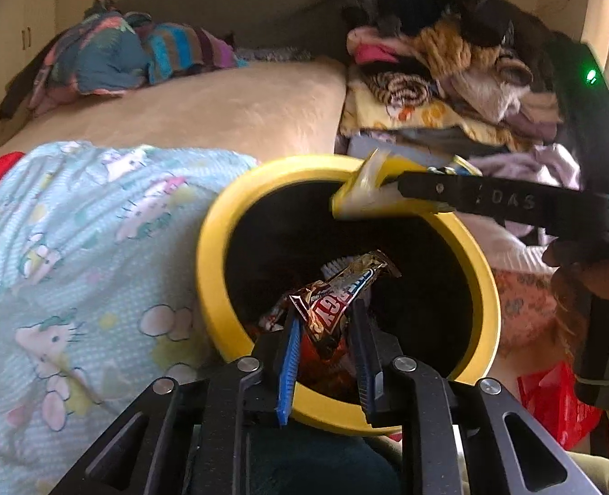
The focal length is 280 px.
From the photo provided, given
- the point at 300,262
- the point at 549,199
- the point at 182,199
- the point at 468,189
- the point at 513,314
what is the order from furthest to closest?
the point at 513,314 → the point at 300,262 → the point at 182,199 → the point at 468,189 → the point at 549,199

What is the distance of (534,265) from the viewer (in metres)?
0.469

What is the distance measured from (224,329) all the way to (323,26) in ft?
4.869

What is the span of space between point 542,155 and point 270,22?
1.372 meters

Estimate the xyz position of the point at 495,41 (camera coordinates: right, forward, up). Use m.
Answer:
(0.563, 0.520, 0.629)

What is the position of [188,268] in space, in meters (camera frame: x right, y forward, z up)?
(-0.107, 0.241, -0.019)

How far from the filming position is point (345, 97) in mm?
874

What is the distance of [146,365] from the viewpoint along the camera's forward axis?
0.575 ft

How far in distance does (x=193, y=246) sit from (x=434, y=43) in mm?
891

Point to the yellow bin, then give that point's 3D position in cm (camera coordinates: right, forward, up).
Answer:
(215,275), at (-5.8, 17.5, -1.8)

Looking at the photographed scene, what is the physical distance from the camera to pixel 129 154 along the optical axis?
1.166ft

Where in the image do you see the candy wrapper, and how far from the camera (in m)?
(337, 301), 0.119 m

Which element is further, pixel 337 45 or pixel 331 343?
pixel 337 45

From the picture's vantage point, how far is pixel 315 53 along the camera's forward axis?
3.886ft

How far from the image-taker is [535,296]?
486 mm

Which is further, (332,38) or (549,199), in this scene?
(332,38)

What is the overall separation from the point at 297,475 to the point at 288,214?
239mm

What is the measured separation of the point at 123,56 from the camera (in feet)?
2.249

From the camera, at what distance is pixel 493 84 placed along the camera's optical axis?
61.5cm
